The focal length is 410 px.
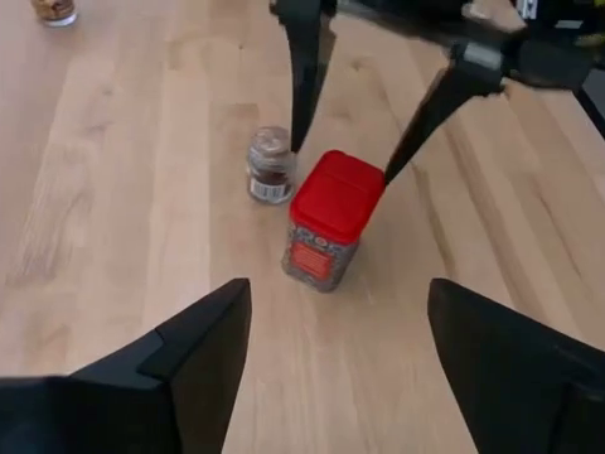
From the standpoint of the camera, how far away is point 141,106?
392 mm

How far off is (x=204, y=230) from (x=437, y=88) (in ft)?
0.668

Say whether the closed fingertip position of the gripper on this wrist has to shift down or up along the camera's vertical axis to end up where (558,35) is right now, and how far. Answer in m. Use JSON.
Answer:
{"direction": "up", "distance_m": 0.106}

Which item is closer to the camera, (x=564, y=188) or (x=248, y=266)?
(x=248, y=266)

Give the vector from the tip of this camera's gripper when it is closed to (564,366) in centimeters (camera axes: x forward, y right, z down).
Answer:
(-4.8, 3.0, 0.1)

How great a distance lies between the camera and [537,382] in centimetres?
6.5

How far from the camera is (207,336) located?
0.072 meters

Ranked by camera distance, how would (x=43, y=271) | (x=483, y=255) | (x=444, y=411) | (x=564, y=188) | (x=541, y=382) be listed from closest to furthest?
(x=541, y=382)
(x=444, y=411)
(x=43, y=271)
(x=483, y=255)
(x=564, y=188)

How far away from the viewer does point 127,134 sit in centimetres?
37.1

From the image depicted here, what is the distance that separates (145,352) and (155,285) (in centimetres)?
24.6

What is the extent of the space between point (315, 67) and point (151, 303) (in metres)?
0.194

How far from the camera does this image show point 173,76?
0.418m

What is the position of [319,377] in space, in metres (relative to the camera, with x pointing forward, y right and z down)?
(0.274, 0.011, 0.102)

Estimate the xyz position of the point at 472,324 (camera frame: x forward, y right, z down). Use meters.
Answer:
(0.084, 0.035, 0.020)

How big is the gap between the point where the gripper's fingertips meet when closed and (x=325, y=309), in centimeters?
19.7

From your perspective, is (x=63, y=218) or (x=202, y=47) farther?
(x=202, y=47)

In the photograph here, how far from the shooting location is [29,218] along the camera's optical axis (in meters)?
0.314

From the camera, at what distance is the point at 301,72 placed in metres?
0.218

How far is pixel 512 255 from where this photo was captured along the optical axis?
34.6 centimetres

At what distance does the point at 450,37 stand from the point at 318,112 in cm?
22.0

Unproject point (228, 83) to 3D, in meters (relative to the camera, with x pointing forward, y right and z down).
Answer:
(0.422, -0.076, -0.148)

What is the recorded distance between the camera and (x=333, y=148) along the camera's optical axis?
390 millimetres

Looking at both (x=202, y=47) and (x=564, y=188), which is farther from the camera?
(x=202, y=47)

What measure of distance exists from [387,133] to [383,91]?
6.3 centimetres

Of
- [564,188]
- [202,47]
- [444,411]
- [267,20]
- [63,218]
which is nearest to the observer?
[444,411]

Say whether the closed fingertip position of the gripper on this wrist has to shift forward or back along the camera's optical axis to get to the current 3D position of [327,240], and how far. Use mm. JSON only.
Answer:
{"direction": "forward", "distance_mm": 139}

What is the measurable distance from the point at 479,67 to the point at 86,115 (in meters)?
0.340
